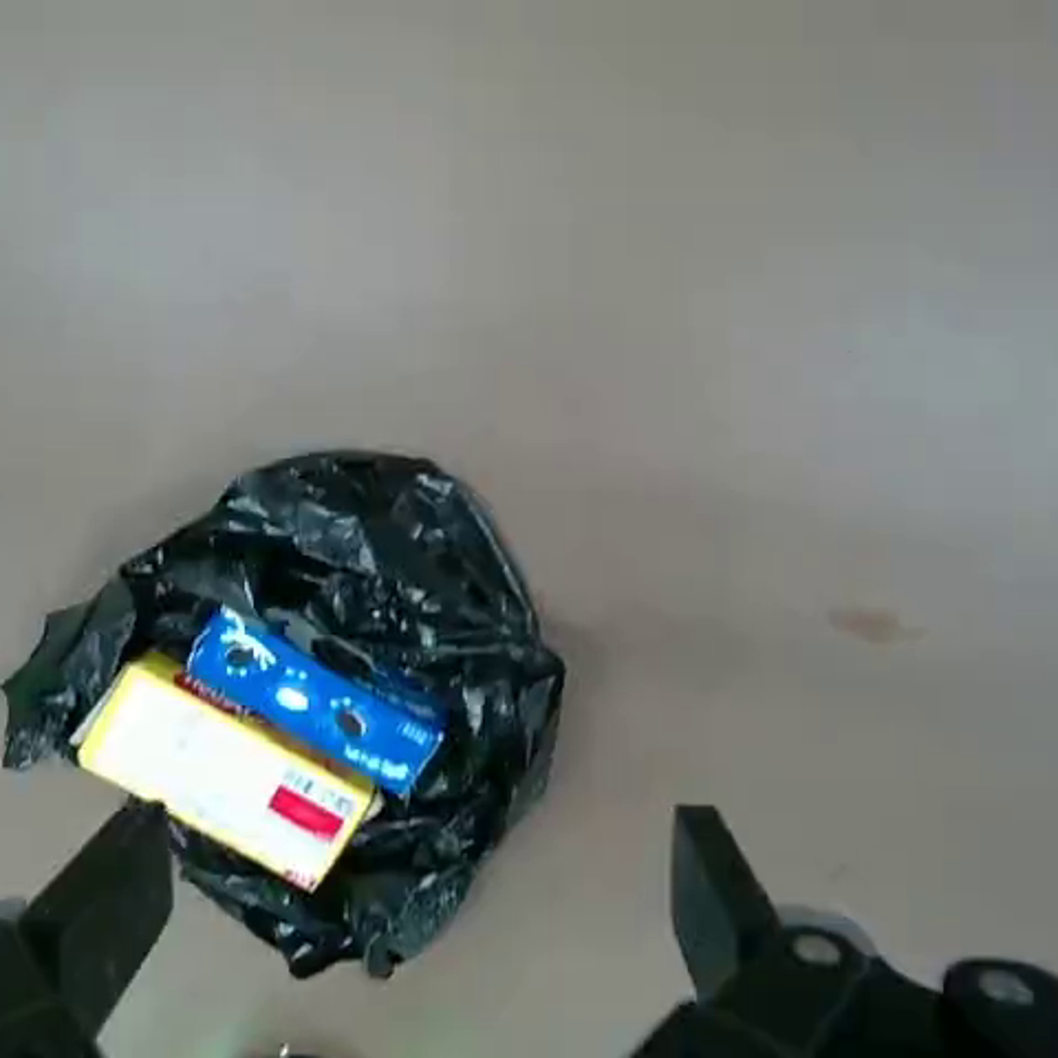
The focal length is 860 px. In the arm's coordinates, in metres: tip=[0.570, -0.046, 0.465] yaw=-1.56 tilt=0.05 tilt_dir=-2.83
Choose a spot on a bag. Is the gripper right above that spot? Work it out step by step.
Bag: at (424, 596)
Spot straight below the gripper: (459, 503)
Error right in the image ~ -0.022 m
Error up in the image ~ -0.048 m
Image right, in the arm's axes = (cos(yaw), sin(yaw)) = (cos(-1.56), sin(-1.56)) = (0.011, -1.000)
Image up, in the arm's axes = (-sin(yaw), cos(yaw)) = (1.000, 0.011)
Move = error right * image right + error up * image up = -0.022 * (0.011, -1.000) + (-0.048) * (1.000, 0.011) = (-0.048, 0.021) m
Goal = tip + move = (0.570, -0.046) + (-0.048, 0.021) = (0.522, -0.025) m
Length of the move = sqrt((-0.048)**2 + 0.021**2) = 0.052 m
Lined up (within 0.02 m)? 0.052 >= 0.02, so no
